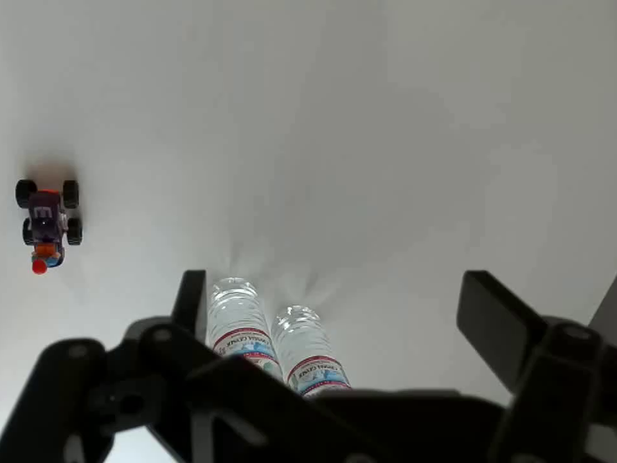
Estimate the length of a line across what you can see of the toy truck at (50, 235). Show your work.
Real span ≈ 7.3 cm
Endpoints: (46, 189), (53, 267)
Apparent span = √((53 - 46)² + (267 - 189)²) = 78 px
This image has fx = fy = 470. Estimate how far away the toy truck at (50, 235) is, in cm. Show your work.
Depth = focal length · real span / apparent span = 470 · 7.3 / 78 = 44.0 cm
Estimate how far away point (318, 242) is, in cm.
54.7
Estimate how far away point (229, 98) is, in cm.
45.4
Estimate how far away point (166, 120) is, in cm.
45.5
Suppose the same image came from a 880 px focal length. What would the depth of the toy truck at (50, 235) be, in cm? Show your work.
Depth = focal length · real span / apparent span = 880 · 7.3 / 78 = 82.4 cm
